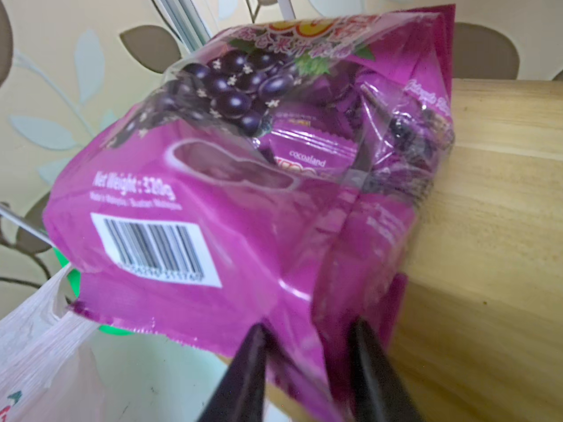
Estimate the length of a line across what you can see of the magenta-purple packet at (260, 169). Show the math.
Physical size ≈ 13.8 cm
Opposite edges: (186, 344), (325, 19)
Size in pixels = √((325 - 186)² + (344 - 19)²) = 353 px
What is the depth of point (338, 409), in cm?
6.2
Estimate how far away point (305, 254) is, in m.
0.077
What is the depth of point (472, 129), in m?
0.166
